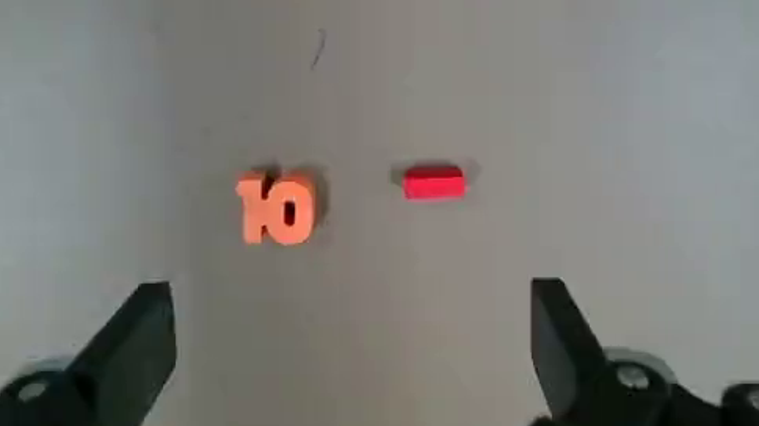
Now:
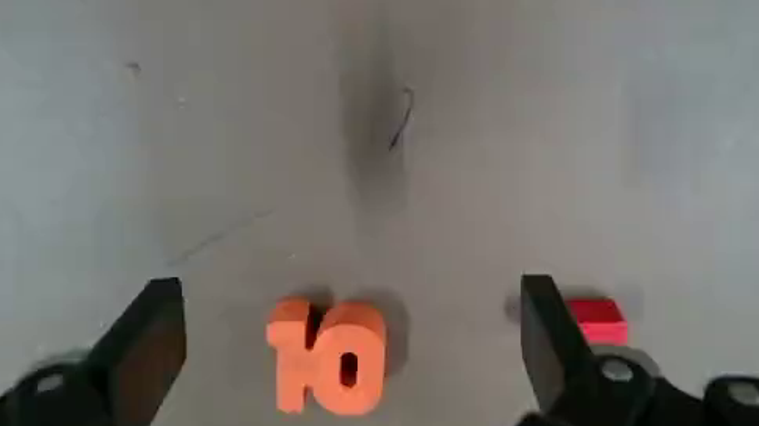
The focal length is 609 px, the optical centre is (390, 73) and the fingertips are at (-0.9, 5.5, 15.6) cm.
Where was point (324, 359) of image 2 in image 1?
[274, 206]
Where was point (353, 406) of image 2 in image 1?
[293, 238]
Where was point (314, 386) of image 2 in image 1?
[268, 225]
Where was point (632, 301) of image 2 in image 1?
[472, 170]
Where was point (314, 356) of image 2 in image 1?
[267, 203]
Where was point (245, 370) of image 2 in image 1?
[223, 219]
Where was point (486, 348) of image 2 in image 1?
[382, 202]
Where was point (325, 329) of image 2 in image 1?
[274, 185]
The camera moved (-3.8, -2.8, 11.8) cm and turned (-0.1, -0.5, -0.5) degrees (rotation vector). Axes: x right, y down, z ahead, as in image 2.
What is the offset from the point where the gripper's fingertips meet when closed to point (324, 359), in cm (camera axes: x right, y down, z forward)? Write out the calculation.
In image 1: (274, 206)
Lens distortion: small
Corrected for the turn = (274, 206) rotated by (0.1, 0.5, 0.5) degrees = (278, 204)
Disparity in y = 204 - 359 = -155 px
Pixels from centre = 204 - 73 = 131 px
Depth = (focal length * move down - pixels from centre * move ahead) / disparity = (609 * (-2.8) - 131 * 11.8) / (-155) = (-1705.2 - 1545.8) / (-155) = -3251 / (-155) = 21.0 cm
Right of the camera = (x - centre x) * depth / focal length = (324 - 390) * 21.0 / 609 = -2.3 cm
Down from the camera = (y - centre y) * depth / focal length = (359 - 73) * 21.0 / 609 = 9.9 cm
From the fingertips = (right, down, depth) - fingertips = (-2.3, 9.9, 21.0) - (-0.9, 5.5, 15.6) = (-1.4, 4.4, 5.4) cm
Between the fingers? no
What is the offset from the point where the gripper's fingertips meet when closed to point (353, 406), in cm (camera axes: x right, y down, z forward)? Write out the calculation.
In image 1: (293, 238)
Lens distortion: small
Corrected for the turn = (293, 238) rotated by (0.1, 0.5, 0.5) degrees = (297, 236)
Disparity in y = 236 - 406 = -170 px
Pixels from centre = 236 - 73 = 163 px
Depth = (focal length * move down - pixels from centre * move ahead) / disparity = (609 * (-2.8) - 163 * 11.8) / (-170) = (-1705.2 - 1923.4) / (-170) = -3628.6 / (-170) = 21.3 cm
Right of the camera = (x - centre x) * depth / focal length = (353 - 390) * 21.3 / 609 = -1.3 cm
Down from the camera = (y - centre y) * depth / focal length = (406 - 73) * 21.3 / 609 = 11.6 cm
From the fingertips = (right, down, depth) - fingertips = (-1.3, 11.6, 21.3) - (-0.9, 5.5, 15.6) = (-0.4, 6.1, 5.7) cm
Between the fingers? no
